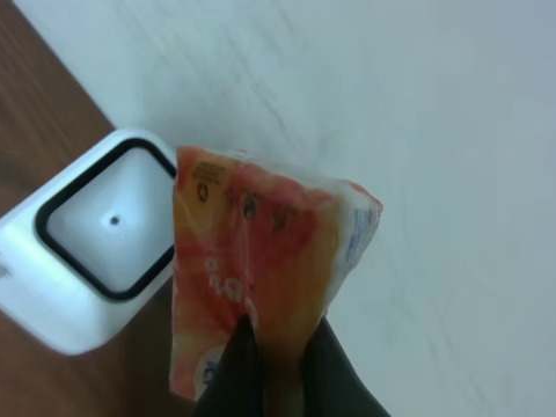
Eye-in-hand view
[INFO] range to the surface at column 200, row 195: 3.9 in
[INFO] the surface at column 79, row 212 depth estimate: 8.2 in
[INFO] farther from camera (the surface at column 373, row 374 vs the surface at column 8, row 31): the surface at column 373, row 374
[INFO] the surface at column 353, row 152 z-depth: 9.3 in
[INFO] the surface at column 268, row 319 vs the surface at column 461, row 295 closest: the surface at column 268, row 319
[INFO] the surface at column 461, row 295 ↔ the surface at column 79, row 212 distance: 10.0 in
[INFO] distance from the surface at column 200, row 195 to the surface at column 353, row 152: 6.2 in
